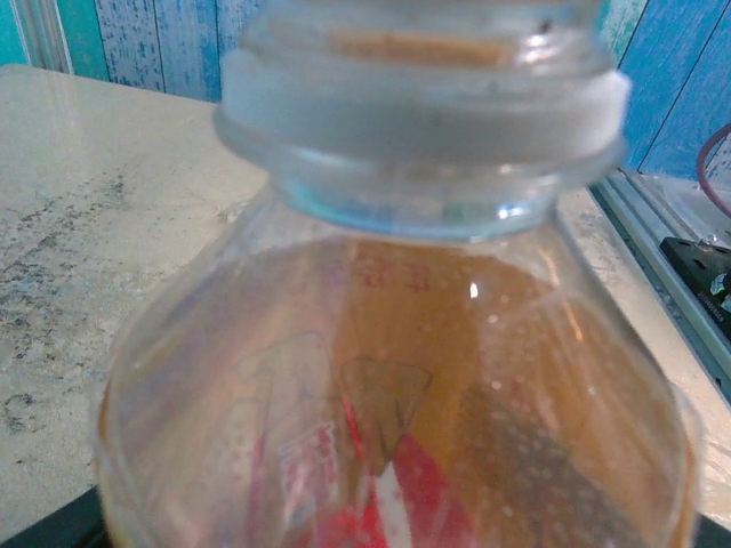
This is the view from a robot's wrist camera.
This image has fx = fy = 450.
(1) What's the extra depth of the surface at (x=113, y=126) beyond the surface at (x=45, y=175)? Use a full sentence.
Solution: Along the optical axis, the surface at (x=113, y=126) lies beyond the surface at (x=45, y=175) by 10 centimeters.
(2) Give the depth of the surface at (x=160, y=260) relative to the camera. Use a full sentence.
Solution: From the viewpoint of this photo, the surface at (x=160, y=260) is 28 centimeters away.
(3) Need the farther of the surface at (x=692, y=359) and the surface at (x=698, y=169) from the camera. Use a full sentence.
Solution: Between the surface at (x=692, y=359) and the surface at (x=698, y=169), the one lying at greater depth is the surface at (x=698, y=169).
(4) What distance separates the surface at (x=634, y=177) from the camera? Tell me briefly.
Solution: The depth of the surface at (x=634, y=177) is 56 centimeters.
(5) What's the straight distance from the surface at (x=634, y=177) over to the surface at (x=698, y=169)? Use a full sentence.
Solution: Taking depth into account, the surface at (x=634, y=177) and the surface at (x=698, y=169) are 18 centimeters apart.
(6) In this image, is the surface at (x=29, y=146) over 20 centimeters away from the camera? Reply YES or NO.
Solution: YES
